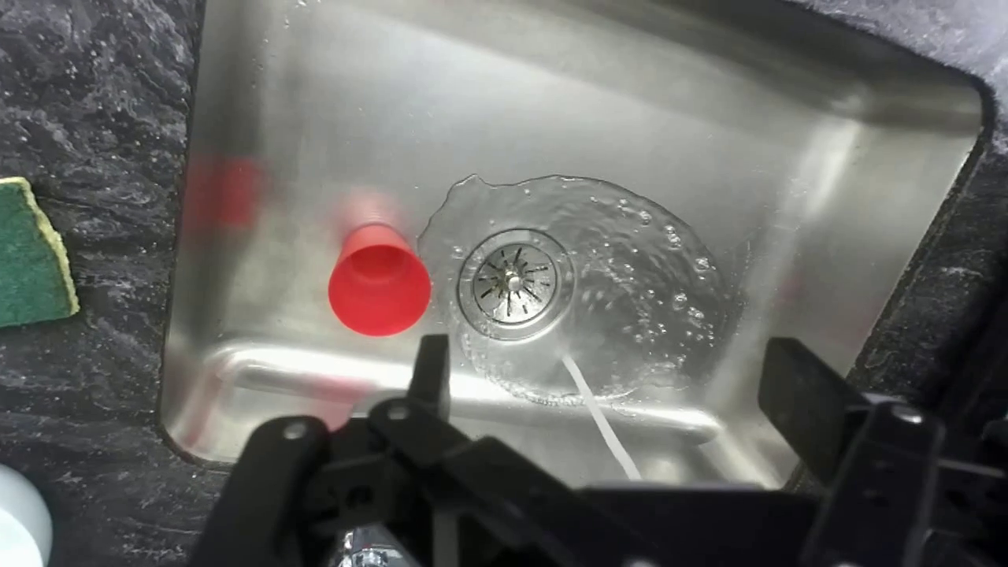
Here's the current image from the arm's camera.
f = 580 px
Suppose a depth-based mist overlay is applied to the picture. Which of the green sponge or the red cup would be hidden more by the mist?
A: the red cup B: the green sponge
=> A
Which direction, left or right, would you tug the green sponge to get it nearer the middle of the image?
A: left B: right
=> B
If you numbered the drain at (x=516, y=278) and the green sponge from right to left, which would get number 1: the green sponge or the drain?
A: the drain B: the green sponge
=> A
Is it false that the drain is closer to the camera than the green sponge?
A: yes B: no
=> A
